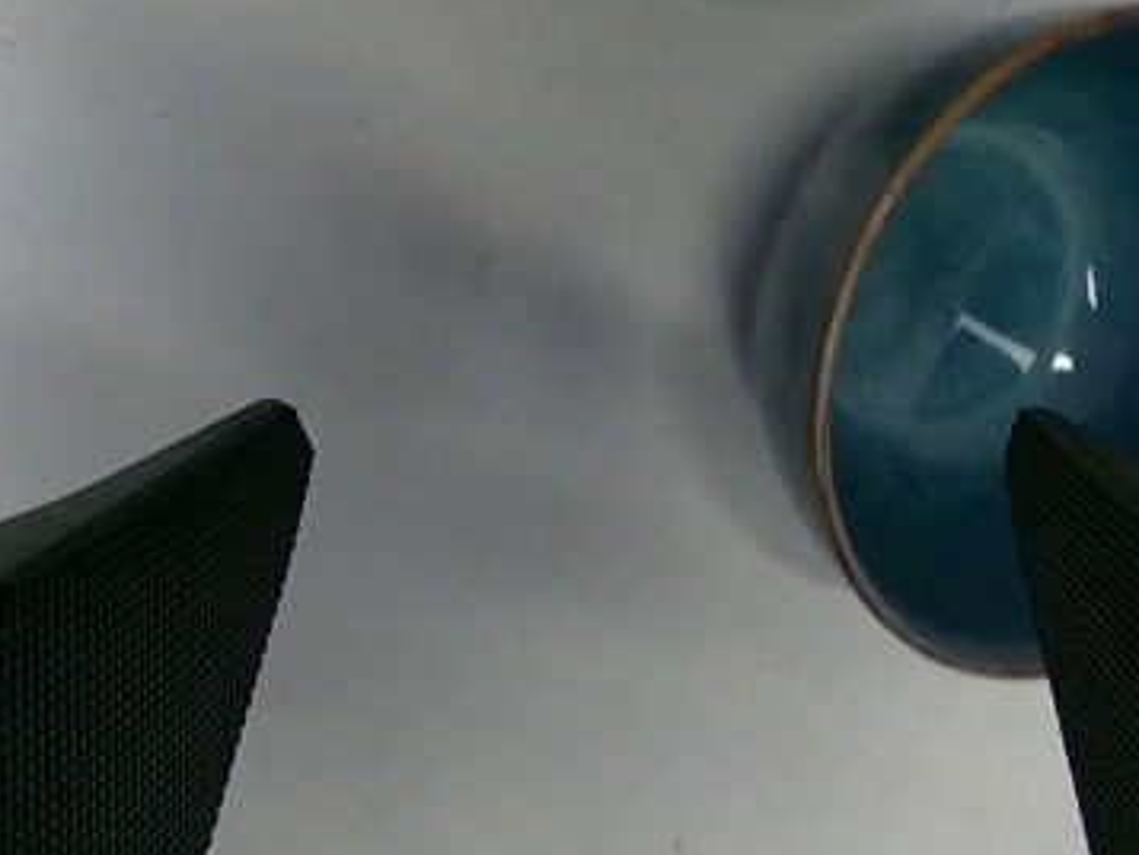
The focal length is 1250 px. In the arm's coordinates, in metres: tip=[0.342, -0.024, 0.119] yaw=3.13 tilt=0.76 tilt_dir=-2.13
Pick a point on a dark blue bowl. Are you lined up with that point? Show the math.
Dark blue bowl: at (1099, 221)
Where the gripper would land if lowered straight down: (421, 237)
Gap right in the picture ≈ 0.162 m
Gap up in the picture ≈ -0.007 m
Picture right, in the arm's axes = (cos(yaw), sin(yaw)) = (cos(3.13), sin(3.13)) = (-1.000, 0.012)
Picture up, in the arm's axes = (-sin(yaw), cos(yaw)) = (-0.012, -1.000)
Move = gap right · picture right + gap up · picture up = 0.162 · (-1.000, 0.012) + (-0.007) · (-0.012, -1.000) = (-0.162, 0.009) m
Target = tip + move = (0.342, -0.024) + (-0.162, 0.009) = (0.180, -0.015) m
Distance to move = √((-0.162)² + 0.009²) = 0.162 m
Lined up (within 0.02 m)? 0.162 ≥ 0.02, so no
